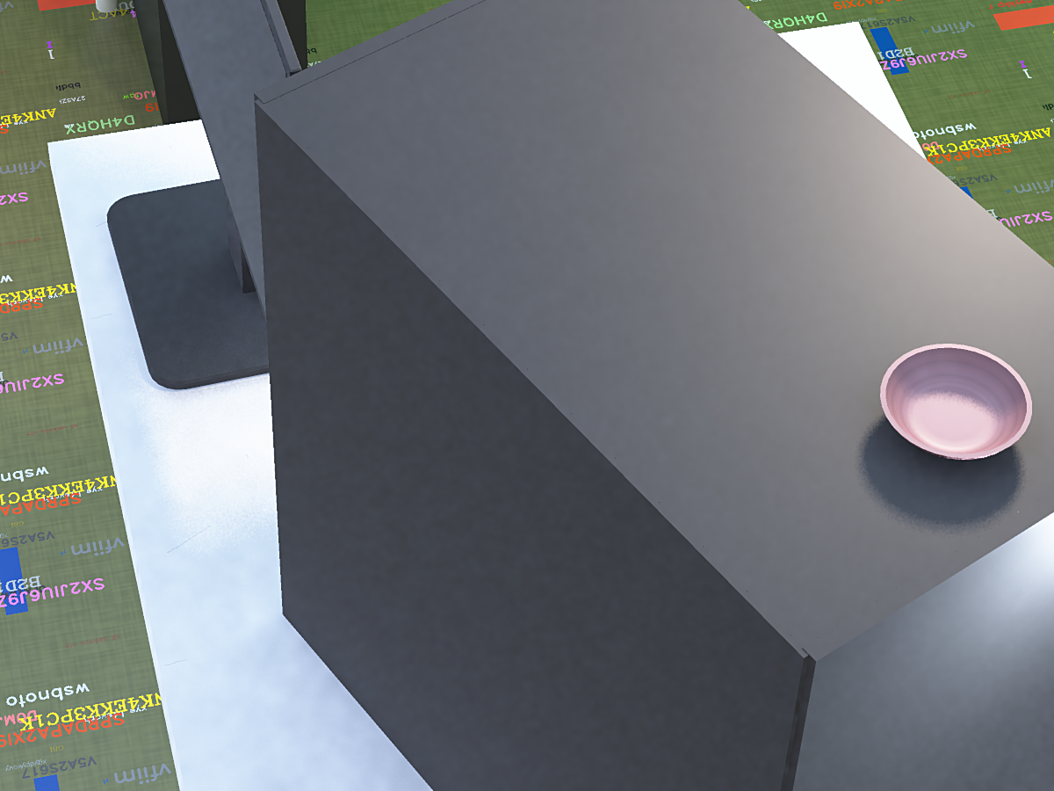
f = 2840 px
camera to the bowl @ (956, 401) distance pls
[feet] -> Looks like 5.2 feet.
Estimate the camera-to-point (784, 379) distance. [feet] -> About 5.2 feet from the camera.
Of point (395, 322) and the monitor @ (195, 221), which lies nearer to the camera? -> Looks like point (395, 322).
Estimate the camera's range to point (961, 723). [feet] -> That's 5.4 feet.
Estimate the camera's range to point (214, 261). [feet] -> It's 7.7 feet away.
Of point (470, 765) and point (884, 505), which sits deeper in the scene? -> It would be point (470, 765).
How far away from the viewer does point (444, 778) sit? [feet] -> Around 6.5 feet.
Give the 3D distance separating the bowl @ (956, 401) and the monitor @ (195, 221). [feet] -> Roughly 3.1 feet in a straight line.
